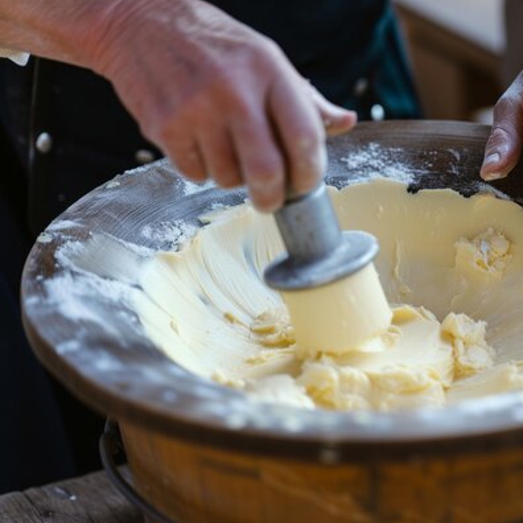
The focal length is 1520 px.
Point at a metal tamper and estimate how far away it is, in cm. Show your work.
Location: (326, 276)
Opposite edges: (299, 196), (351, 349)
Span in the image = sqrt((351 - 299)^2 + (349 - 196)^2) = 162 px
Actual span ≈ 10.4 cm
Depth = focal length * actual span / span in the image = 1520 * 10.4 / 162 = 97.6 cm
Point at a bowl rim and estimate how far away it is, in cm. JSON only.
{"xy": [370, 428], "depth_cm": 81.8}
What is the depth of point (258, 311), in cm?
108.9
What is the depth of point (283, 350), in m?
1.034
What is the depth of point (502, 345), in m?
1.051
